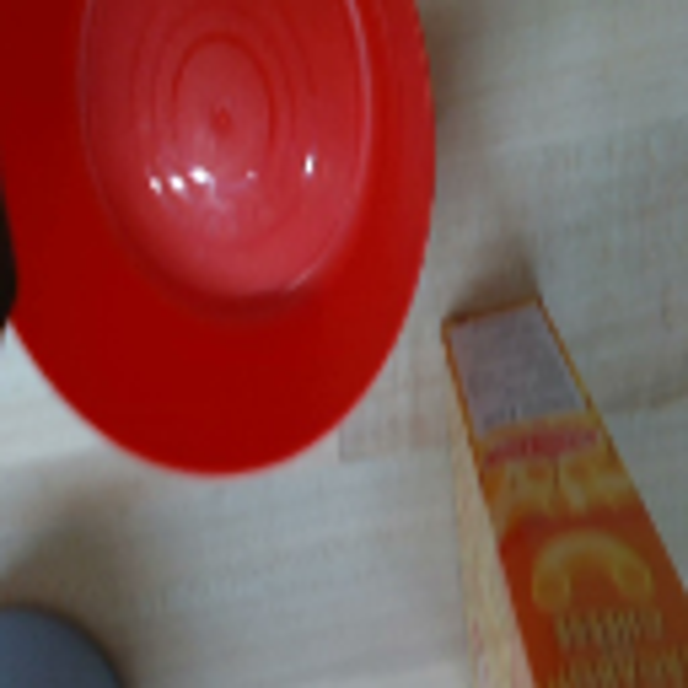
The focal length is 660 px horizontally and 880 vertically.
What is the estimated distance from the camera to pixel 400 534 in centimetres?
23.0

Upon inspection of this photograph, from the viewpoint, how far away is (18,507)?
0.224 m

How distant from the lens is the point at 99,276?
0.193 m

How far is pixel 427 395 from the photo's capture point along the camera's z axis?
21.8 cm

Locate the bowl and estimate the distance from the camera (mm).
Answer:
(228, 201), 198 mm

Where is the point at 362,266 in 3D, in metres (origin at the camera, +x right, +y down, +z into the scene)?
(0.005, -0.016, 0.189)

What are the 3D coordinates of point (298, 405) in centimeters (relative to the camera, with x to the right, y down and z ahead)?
(-1.3, 1.3, 18.6)

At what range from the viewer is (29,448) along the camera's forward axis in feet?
0.716

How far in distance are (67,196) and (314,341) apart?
3.01 inches

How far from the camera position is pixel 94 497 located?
0.224 metres

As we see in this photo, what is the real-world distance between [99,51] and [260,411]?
87mm

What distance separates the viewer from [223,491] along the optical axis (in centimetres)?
22.5

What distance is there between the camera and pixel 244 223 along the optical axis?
200mm

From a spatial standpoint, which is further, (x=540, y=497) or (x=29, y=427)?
(x=29, y=427)
